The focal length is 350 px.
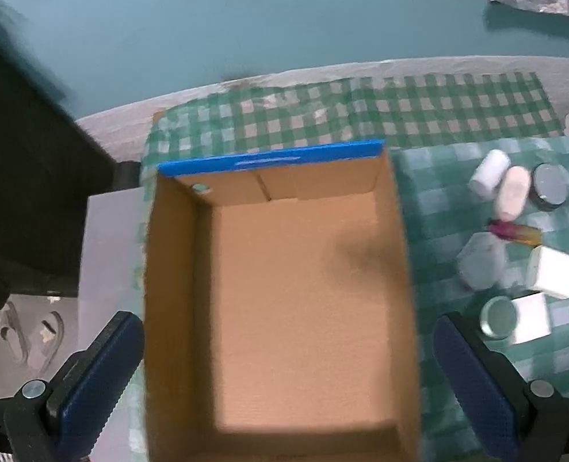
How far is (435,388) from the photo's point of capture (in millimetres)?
325

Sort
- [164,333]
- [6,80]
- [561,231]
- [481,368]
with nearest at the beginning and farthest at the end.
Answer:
[481,368] < [164,333] < [561,231] < [6,80]

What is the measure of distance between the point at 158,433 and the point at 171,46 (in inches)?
30.21

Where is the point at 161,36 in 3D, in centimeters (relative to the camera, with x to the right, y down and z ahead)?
(-28.0, -43.4, 67.4)

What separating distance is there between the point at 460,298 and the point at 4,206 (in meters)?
0.877

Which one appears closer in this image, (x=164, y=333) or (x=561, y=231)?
(x=164, y=333)

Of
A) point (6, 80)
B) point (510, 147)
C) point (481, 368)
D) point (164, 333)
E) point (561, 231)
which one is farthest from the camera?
point (6, 80)

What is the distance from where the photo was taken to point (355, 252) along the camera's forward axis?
38.4 centimetres

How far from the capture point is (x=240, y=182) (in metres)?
0.362

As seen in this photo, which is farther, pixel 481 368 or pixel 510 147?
pixel 510 147

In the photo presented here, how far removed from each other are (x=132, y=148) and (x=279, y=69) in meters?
0.575

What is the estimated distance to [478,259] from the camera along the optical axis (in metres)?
0.342

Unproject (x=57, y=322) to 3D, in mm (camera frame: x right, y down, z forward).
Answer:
(-891, 372, 1149)

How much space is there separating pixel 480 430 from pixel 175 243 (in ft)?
1.094

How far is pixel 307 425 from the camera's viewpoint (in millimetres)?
330

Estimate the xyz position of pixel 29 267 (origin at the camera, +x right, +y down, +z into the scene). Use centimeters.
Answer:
(-61.2, 9.8, 68.4)

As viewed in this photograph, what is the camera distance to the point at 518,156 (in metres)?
0.388

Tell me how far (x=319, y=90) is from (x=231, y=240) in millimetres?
585

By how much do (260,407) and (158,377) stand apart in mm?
119

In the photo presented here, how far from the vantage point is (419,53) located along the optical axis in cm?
77.1

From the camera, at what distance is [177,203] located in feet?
1.215

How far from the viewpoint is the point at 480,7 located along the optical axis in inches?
23.92

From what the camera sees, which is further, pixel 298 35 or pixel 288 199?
pixel 298 35
